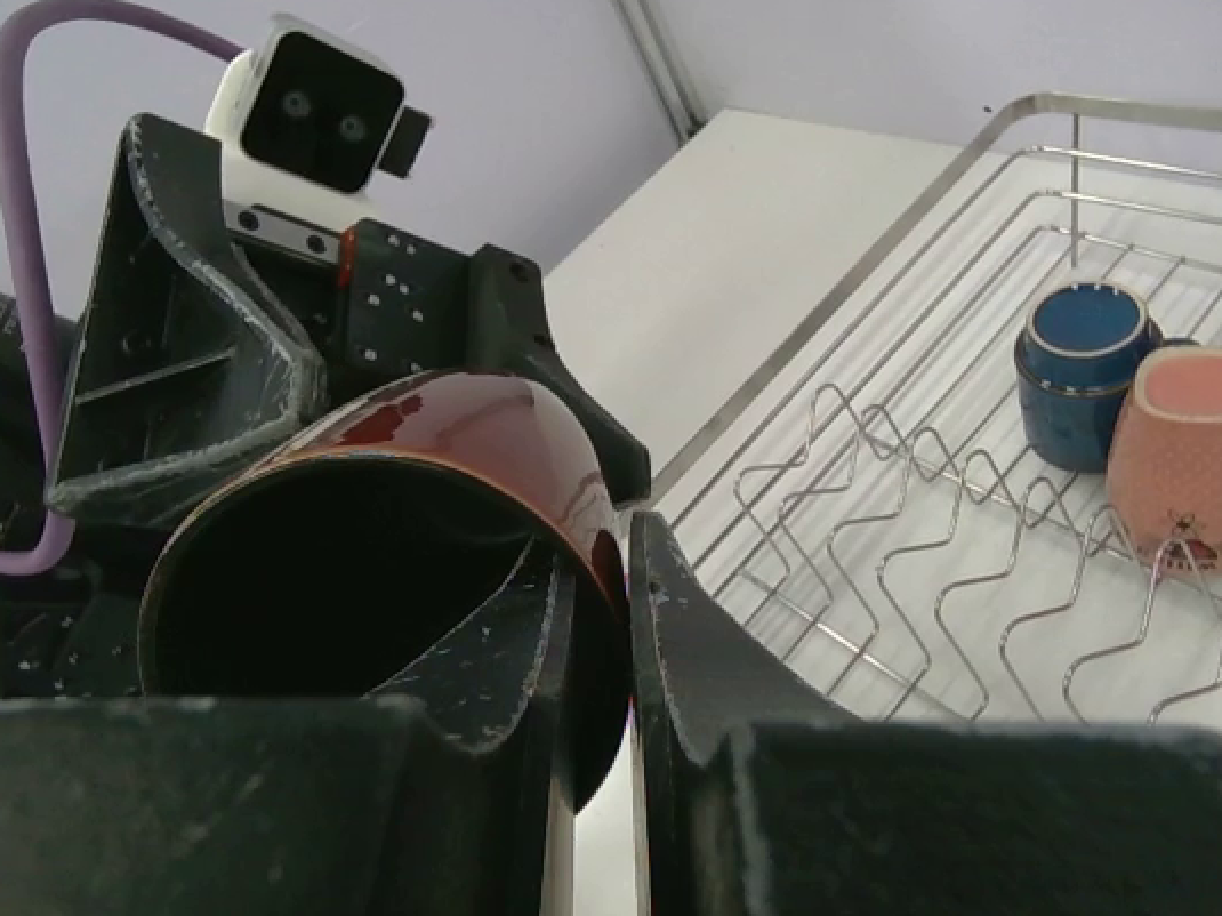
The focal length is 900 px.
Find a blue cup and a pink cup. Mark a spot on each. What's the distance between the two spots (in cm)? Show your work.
Blue cup: pixel (1086, 336), depth ≈ 40.4 cm
Pink cup: pixel (1193, 473), depth ≈ 35.5 cm
Gap across the image ≈ 6.2 cm
Depth gap = 40.4 - 35.5 = 4.9 cm
Distance = sqrt(gap across the image^2 + depth gap^2) = sqrt(6.2^2 + 4.9^2) = 7.9 cm
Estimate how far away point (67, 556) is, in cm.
29.7
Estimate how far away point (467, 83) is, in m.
0.779
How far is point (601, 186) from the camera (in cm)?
90.3
